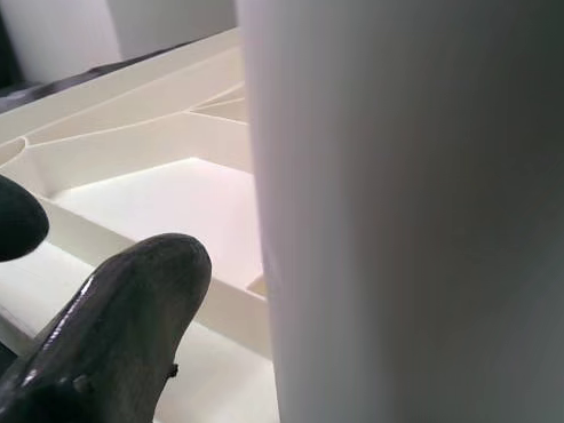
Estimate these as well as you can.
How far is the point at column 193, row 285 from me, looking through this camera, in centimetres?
About 9.0 cm
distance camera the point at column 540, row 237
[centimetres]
About 7.5 cm
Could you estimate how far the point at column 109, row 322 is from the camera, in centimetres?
About 6.4 cm
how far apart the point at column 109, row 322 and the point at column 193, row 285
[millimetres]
About 26 mm
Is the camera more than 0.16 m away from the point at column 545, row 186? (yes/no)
No
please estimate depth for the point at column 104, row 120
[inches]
About 11.3 in
